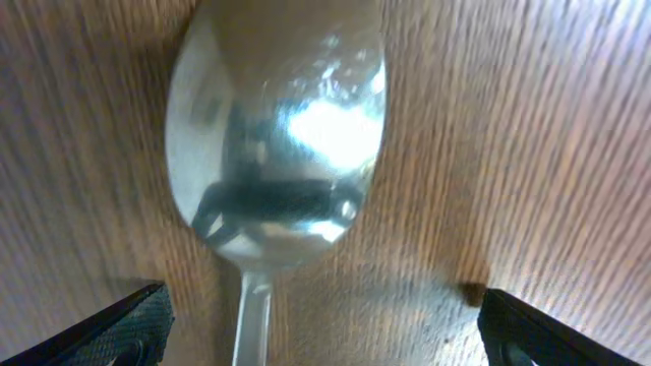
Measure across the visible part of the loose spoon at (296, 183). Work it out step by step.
Actual span: about 4.5 cm
Opposite edges: (170, 183), (369, 183)
Span in the image = 369 - 170 = 199 px
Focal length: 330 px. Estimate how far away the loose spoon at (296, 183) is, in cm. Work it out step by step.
Depth = focal length * actual span / span in the image = 330 * 4.5 / 199 = 7.5 cm
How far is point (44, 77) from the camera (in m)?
0.07
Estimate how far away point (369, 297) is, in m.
0.10
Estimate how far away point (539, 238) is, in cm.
8.8
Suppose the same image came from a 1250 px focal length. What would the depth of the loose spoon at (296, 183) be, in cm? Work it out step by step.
Depth = focal length * actual span / span in the image = 1250 * 4.5 / 199 = 28.3 cm
